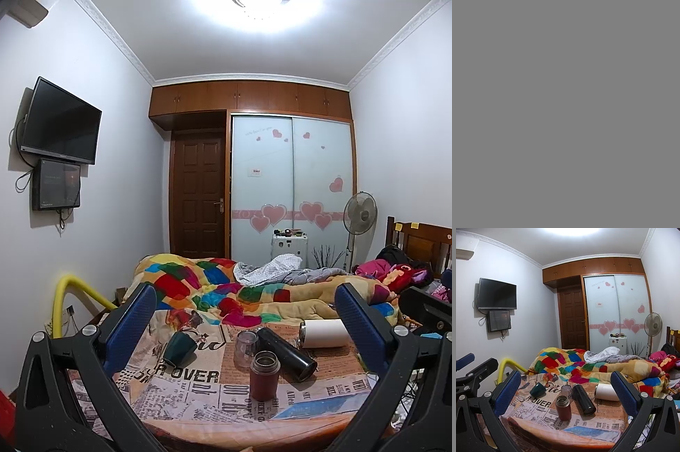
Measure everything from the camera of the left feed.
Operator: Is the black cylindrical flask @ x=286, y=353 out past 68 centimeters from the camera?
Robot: no
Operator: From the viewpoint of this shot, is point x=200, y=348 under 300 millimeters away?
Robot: no
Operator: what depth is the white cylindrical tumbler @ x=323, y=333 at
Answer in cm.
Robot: Its depth is about 47.8 centimeters.
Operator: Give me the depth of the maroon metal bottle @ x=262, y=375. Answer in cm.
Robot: Approximately 32.9 centimeters.
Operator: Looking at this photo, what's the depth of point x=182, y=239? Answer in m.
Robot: Depth: 3.203 meters.
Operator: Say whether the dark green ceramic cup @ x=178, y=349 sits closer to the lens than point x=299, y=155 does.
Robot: yes
